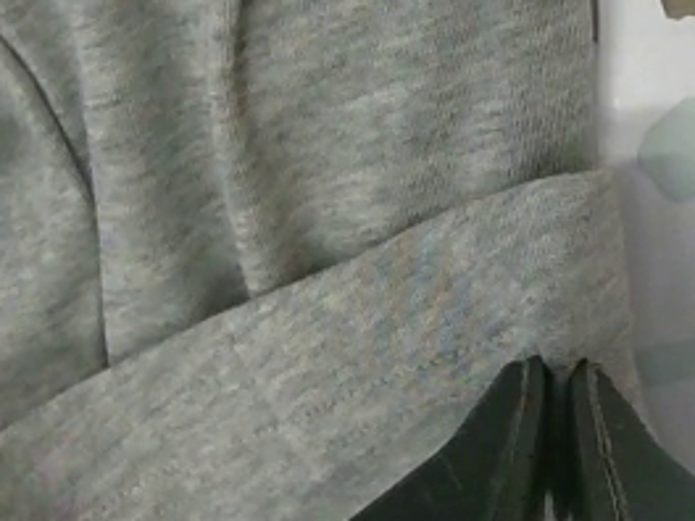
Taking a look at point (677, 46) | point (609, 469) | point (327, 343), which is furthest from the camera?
point (327, 343)

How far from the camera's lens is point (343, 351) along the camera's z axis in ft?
0.542

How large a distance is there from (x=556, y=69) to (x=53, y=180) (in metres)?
0.086

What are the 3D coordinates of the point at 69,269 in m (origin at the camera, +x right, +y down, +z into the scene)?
(-0.045, 0.002, 0.187)

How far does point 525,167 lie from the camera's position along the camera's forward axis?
0.148 meters

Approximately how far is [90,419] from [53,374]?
0.014 metres

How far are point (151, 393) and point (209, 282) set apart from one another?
2.1 cm

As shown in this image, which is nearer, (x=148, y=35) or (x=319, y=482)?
(x=148, y=35)

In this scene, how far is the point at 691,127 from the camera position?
0.467ft

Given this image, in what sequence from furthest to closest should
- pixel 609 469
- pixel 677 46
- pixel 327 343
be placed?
pixel 327 343
pixel 677 46
pixel 609 469

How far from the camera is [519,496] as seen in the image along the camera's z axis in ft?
0.341

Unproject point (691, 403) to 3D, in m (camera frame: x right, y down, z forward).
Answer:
(0.054, 0.023, 0.158)

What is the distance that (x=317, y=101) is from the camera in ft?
0.499

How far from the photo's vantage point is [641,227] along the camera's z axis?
0.498 ft

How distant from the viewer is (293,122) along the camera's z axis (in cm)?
15.4

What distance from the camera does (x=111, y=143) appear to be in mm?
162

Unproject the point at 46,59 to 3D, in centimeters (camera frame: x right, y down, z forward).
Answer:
(-4.5, -3.1, 17.1)

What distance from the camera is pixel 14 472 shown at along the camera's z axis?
0.624ft

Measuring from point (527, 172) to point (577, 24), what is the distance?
0.87 inches

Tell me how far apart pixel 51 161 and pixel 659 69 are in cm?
9.9

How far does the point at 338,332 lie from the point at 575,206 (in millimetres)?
44

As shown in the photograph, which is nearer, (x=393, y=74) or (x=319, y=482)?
(x=393, y=74)

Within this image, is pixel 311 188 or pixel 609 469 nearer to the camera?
pixel 609 469
